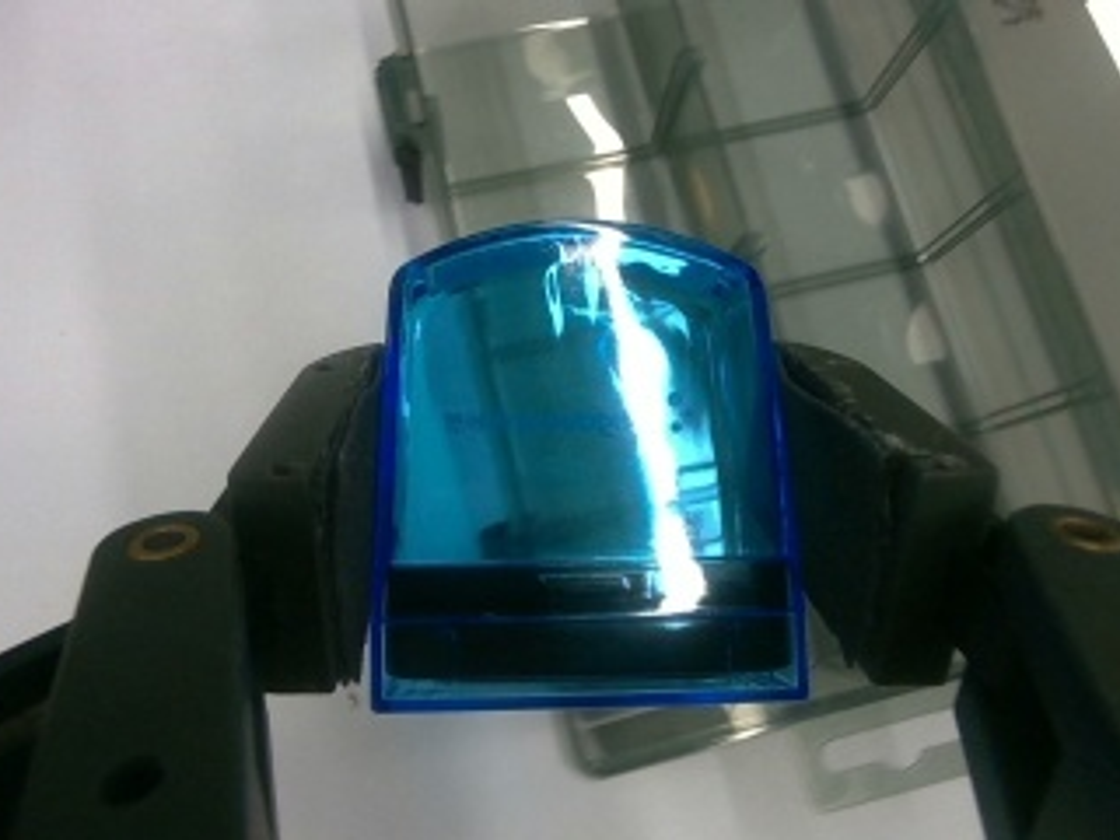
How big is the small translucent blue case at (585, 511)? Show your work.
Real span ≈ 5.3 cm
Endpoints: (580, 225), (590, 705)
Span in the image = √((590 - 580)² + (705 - 225)²) = 480 px
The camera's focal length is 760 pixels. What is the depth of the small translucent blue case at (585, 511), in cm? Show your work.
Depth = focal length · real span / span in the image = 760 · 5.3 / 480 = 8.4 cm
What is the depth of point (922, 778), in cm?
17.7
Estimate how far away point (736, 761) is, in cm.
18.3
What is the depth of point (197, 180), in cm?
21.2
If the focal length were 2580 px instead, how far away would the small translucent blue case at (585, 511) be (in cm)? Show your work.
Depth = focal length · real span / span in the image = 2580 · 5.3 / 480 = 28.5 cm
